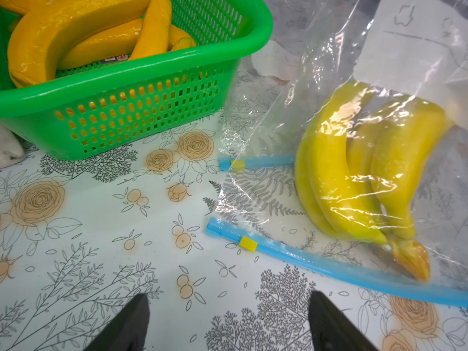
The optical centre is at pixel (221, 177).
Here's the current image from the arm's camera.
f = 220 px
vector from the fingertips to the banana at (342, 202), camera axes (x right, y up, z forward), in inches? (3.6, 1.3, 3.0)
Suppose the camera sits at the origin with axes x right, y up, z forward. Where, in inches, is the white label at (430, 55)? (5.3, 3.0, 5.6)
